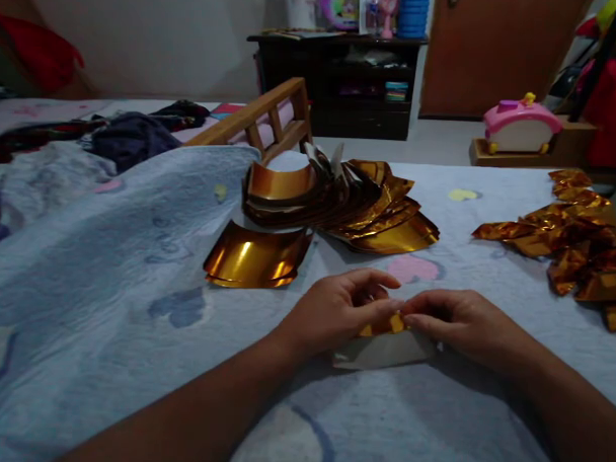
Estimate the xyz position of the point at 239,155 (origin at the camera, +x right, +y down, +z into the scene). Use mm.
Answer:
(-143, -218, 710)

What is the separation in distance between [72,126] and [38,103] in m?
0.653

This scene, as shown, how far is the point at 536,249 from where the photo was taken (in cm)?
37.9

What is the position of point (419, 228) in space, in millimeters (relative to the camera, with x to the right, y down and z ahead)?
(159, -5, 425)

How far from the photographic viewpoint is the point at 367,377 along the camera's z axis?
305 millimetres

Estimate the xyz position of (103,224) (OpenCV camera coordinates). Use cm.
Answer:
(-25.0, -1.3, 45.2)

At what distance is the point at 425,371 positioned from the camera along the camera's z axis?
301mm

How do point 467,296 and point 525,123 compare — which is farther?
point 525,123

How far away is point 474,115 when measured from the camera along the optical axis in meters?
2.060

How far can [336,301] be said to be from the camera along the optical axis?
0.957ft

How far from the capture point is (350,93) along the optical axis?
1846mm

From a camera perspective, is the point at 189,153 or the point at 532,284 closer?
the point at 532,284

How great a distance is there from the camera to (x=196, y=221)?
0.628 meters

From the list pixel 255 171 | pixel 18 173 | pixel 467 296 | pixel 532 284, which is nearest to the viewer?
pixel 467 296

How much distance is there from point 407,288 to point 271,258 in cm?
17.9

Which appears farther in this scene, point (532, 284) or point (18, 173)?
point (18, 173)

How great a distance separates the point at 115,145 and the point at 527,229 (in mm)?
709

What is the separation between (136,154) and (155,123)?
11.0cm

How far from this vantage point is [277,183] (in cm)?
48.3

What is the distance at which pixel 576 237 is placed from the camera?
1.188ft

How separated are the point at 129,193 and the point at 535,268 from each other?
0.568m

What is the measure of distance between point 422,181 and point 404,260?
0.271 m

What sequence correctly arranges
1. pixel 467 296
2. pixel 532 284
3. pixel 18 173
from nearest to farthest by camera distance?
pixel 467 296, pixel 532 284, pixel 18 173
